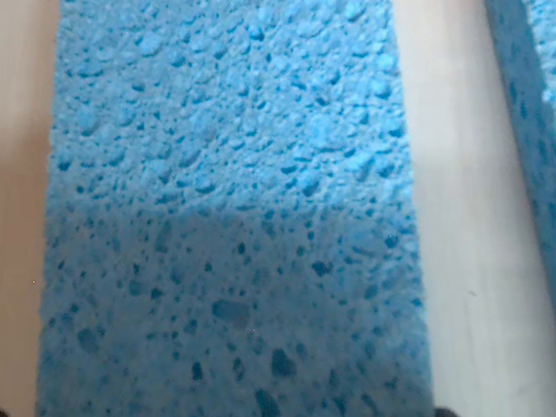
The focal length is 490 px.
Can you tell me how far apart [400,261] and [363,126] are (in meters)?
0.026

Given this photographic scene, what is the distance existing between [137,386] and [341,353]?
0.129 ft

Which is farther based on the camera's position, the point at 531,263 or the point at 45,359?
the point at 531,263

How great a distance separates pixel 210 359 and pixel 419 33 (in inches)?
3.39

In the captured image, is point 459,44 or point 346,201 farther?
point 459,44

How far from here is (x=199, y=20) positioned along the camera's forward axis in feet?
0.347

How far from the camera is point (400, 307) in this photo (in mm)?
98

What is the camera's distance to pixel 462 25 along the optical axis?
0.122m

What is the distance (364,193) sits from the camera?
0.330 feet

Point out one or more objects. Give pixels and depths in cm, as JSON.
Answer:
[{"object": "light blue sponge", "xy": [233, 186], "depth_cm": 10.0}]

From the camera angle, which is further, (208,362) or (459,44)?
(459,44)

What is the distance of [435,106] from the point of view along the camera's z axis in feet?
0.390

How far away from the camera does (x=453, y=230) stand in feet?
0.376

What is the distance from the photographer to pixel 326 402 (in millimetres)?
95

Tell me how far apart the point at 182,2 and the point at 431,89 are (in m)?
0.062

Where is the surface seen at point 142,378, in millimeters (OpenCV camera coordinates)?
(-27, 30, 94)

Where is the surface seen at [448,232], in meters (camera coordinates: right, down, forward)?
(0.037, 0.004, 0.114)

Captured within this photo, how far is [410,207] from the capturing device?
3.96 inches
